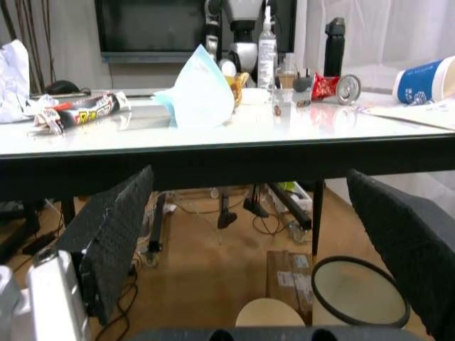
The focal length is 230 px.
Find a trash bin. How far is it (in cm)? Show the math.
Position in the image: (263, 312)
Edges: (239, 312), (296, 312)
Size in pixels = 296 - 239 = 57 px
Physical size ≈ 19.7 cm
Distance from the camera = focal length × physical size / size in pixels = 230 × 19.7 / 57 = 79.5 cm
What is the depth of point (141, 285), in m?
1.26
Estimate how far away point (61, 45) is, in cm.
230.1
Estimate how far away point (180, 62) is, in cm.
248.1
